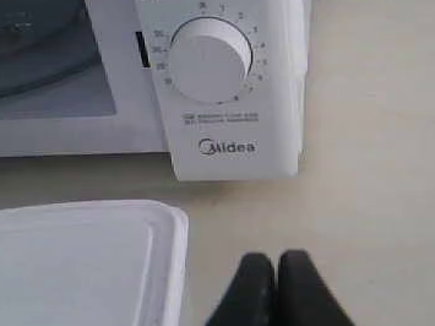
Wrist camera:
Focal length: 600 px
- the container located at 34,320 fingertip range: 188 mm
